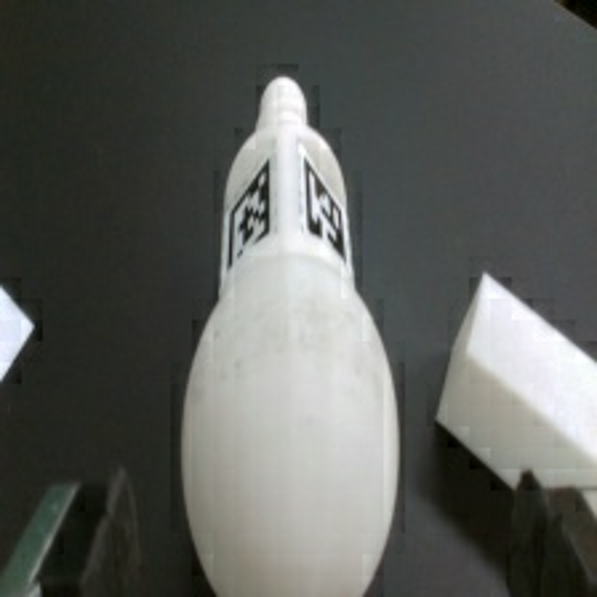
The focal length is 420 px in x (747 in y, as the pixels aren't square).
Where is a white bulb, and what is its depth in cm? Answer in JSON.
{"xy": [294, 401], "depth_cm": 9.5}
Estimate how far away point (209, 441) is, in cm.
9.9
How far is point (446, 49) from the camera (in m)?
0.23
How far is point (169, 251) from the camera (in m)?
0.18
